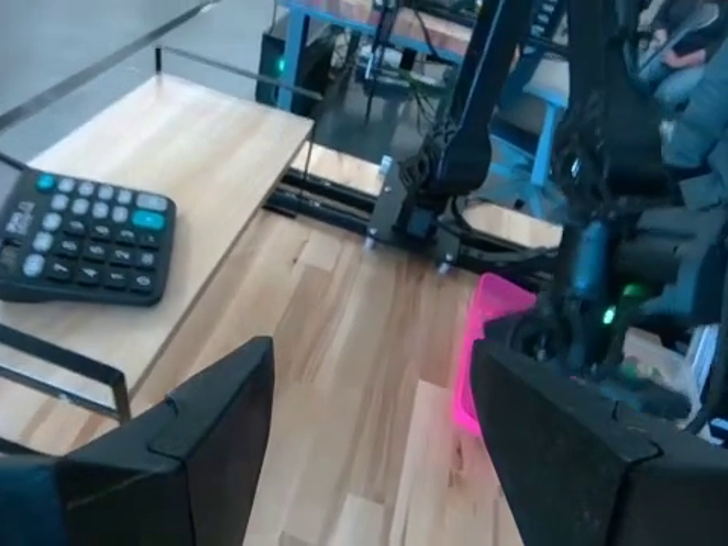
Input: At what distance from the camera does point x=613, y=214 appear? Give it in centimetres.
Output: ~37.8 centimetres
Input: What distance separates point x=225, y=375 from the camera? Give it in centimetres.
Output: ~8.3 centimetres
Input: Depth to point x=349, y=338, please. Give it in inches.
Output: ~22.1 inches
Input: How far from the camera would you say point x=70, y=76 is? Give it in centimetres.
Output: ~257.2 centimetres
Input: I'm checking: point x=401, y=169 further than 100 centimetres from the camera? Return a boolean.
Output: false
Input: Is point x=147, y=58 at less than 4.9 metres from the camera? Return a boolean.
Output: true
